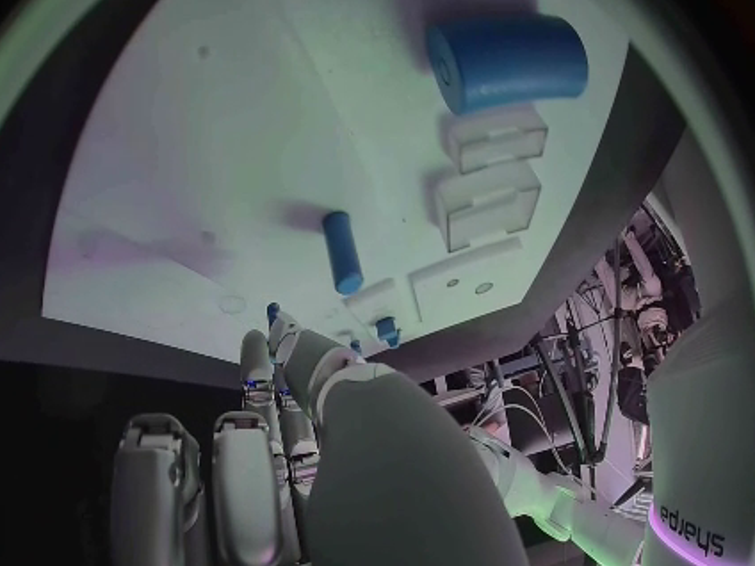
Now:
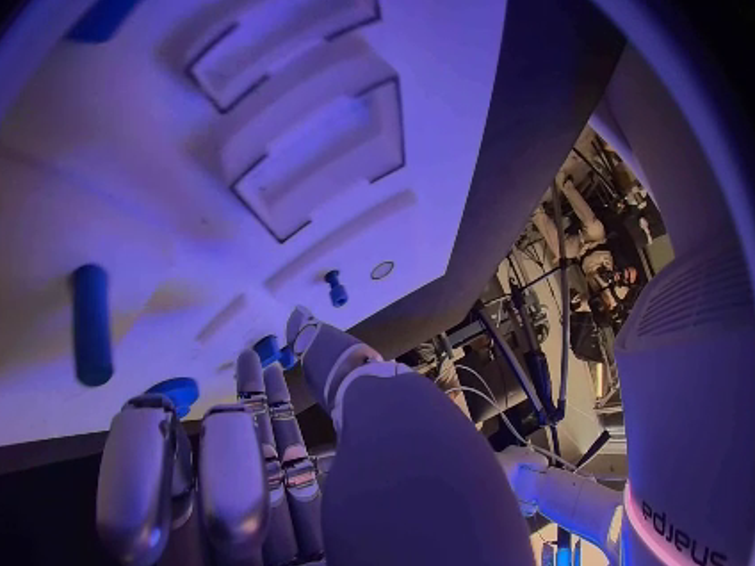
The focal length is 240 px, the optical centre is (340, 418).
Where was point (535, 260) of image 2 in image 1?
[591, 306]
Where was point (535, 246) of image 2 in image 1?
[593, 292]
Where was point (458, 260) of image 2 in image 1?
[532, 294]
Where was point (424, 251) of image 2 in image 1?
[513, 281]
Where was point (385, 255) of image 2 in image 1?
[490, 278]
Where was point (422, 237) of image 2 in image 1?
[515, 271]
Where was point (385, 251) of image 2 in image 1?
[492, 275]
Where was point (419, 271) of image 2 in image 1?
[504, 296]
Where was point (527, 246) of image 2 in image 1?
[586, 291]
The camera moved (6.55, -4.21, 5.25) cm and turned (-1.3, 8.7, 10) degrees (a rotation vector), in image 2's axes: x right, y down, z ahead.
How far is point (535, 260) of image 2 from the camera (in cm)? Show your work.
In image 1: (591, 306)
Lens distortion: too large to triangulate
Estimated depth ≈ 194.0 cm
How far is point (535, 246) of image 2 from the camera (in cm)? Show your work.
In image 1: (593, 292)
Lens distortion: too large to triangulate
Estimated depth ≈ 194.9 cm
